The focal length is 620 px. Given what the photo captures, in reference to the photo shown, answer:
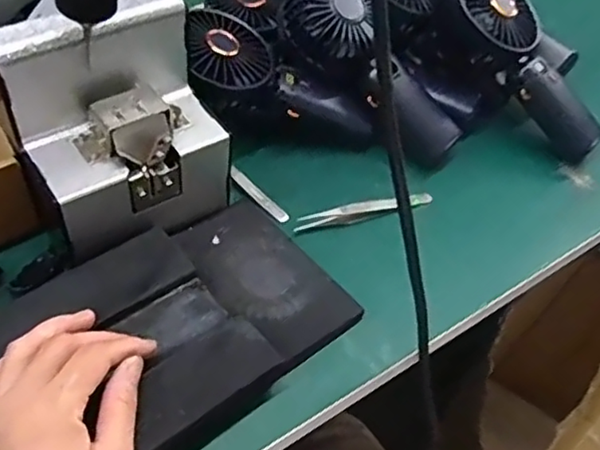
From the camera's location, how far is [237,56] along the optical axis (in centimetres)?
49.8

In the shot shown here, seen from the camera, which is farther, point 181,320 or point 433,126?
point 433,126

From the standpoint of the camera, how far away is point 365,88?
1.732ft

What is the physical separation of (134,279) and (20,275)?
0.09 metres

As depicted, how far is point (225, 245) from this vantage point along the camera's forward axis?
1.464 feet

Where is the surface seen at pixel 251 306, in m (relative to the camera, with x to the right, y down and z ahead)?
(-0.034, 0.055, 0.411)

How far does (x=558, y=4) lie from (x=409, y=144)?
0.52 m

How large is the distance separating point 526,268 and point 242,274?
2.483 ft

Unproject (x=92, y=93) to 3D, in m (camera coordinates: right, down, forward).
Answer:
(-0.140, -0.087, 0.414)

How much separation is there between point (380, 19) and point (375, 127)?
255mm

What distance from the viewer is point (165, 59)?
449 mm

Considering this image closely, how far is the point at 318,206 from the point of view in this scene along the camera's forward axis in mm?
556

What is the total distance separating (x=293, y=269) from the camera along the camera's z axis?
1.431 ft

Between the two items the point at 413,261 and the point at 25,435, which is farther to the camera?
the point at 413,261

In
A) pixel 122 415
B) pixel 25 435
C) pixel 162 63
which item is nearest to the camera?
pixel 25 435

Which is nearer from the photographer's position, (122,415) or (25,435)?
(25,435)

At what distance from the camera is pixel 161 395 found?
1.104 ft

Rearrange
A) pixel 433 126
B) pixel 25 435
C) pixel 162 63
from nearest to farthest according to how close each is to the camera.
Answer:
1. pixel 25 435
2. pixel 162 63
3. pixel 433 126

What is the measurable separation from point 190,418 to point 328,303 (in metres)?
0.13

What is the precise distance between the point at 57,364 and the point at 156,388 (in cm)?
5.7

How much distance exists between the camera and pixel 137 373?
33.2 centimetres

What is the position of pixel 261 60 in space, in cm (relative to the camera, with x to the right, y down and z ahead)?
(-3.2, -13.1, 50.9)

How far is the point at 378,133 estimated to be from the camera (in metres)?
0.54
